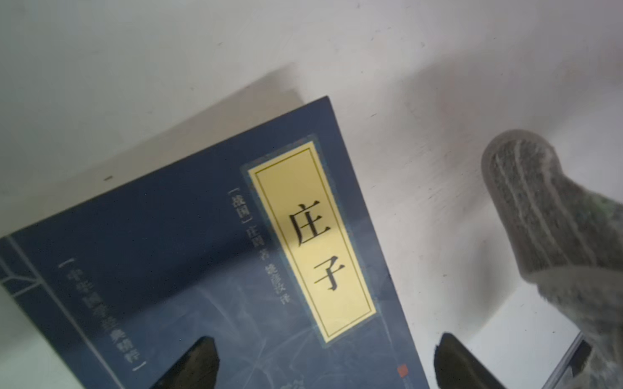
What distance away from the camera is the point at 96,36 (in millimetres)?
109

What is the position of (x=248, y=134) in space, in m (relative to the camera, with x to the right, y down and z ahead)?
(-0.024, -0.022, 0.110)

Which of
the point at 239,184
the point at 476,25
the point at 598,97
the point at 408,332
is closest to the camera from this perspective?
the point at 239,184

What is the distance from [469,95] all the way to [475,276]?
0.134 meters

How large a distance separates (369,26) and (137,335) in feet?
0.574

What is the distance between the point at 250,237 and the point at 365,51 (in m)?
0.113

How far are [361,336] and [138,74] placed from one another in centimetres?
14.9

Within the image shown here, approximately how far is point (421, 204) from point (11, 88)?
7.85 inches

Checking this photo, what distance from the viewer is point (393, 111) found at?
0.168 metres

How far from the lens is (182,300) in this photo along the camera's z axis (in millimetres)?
115

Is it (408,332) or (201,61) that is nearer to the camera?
(201,61)

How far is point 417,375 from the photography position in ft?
0.516

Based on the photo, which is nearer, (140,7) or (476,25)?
(140,7)

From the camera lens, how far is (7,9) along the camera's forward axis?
100 millimetres

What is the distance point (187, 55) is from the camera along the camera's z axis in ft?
0.400

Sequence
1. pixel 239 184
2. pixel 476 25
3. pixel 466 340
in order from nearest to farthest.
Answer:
1. pixel 239 184
2. pixel 476 25
3. pixel 466 340

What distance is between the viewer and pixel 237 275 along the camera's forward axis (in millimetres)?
120

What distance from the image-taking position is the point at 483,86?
0.659 feet

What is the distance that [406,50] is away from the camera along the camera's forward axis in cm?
16.8

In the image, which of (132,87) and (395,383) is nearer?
(132,87)

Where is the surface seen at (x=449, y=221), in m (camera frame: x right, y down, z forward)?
(0.102, 0.019, 0.201)

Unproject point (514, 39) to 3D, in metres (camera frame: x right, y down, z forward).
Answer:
(0.161, -0.115, 0.211)

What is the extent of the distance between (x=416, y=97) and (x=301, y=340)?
0.147 m
